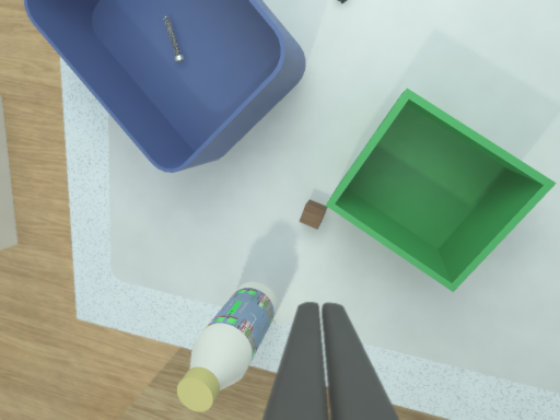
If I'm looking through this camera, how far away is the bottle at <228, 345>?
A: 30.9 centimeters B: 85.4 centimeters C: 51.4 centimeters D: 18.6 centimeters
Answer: A
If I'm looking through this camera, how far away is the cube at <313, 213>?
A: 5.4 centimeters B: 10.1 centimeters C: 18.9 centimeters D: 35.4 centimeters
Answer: D
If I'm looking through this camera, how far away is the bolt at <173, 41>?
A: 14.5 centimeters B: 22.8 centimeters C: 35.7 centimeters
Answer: C
